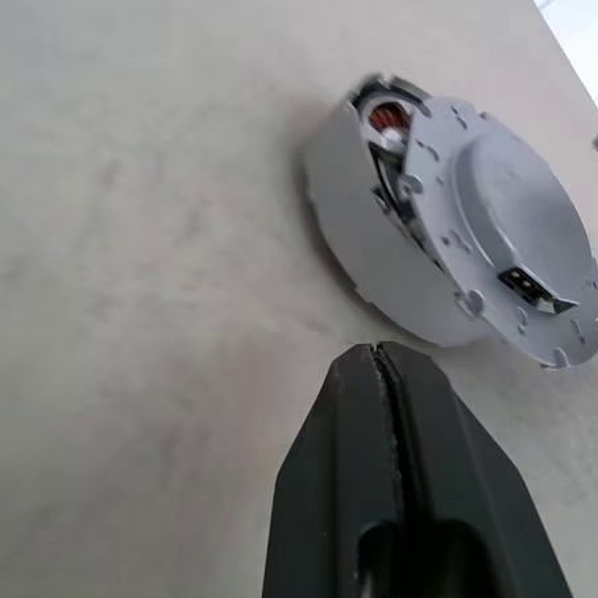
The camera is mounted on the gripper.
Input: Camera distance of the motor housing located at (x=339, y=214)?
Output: Approximately 0.167 metres.
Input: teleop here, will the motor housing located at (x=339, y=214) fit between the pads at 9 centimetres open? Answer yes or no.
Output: No.
